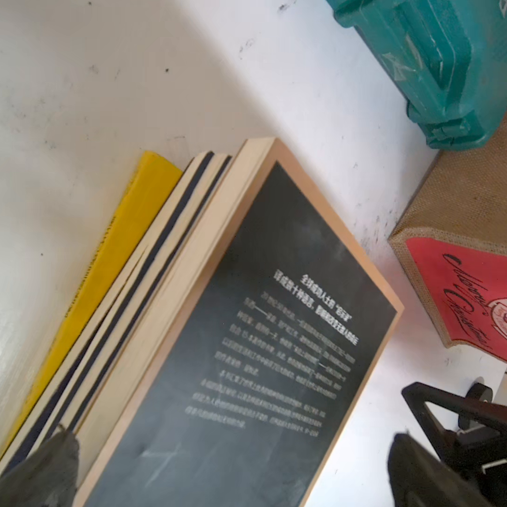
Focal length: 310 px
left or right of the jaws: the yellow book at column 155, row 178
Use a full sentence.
For alignment with the yellow book at column 155, row 178, the direction of travel is left.
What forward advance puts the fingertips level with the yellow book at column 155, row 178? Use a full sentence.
For the fingertips to be even with the yellow book at column 155, row 178, the arm must advance 4.5in.
